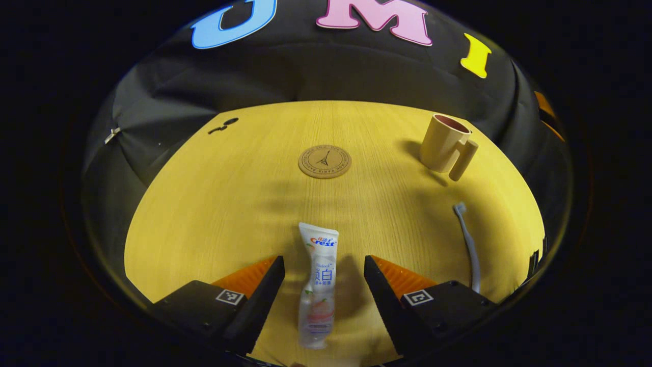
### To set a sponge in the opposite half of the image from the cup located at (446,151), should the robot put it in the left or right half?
left

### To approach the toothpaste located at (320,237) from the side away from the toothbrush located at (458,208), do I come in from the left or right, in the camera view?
left

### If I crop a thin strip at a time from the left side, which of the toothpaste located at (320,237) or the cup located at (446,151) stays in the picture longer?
the cup

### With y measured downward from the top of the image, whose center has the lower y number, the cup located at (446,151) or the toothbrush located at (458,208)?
the cup

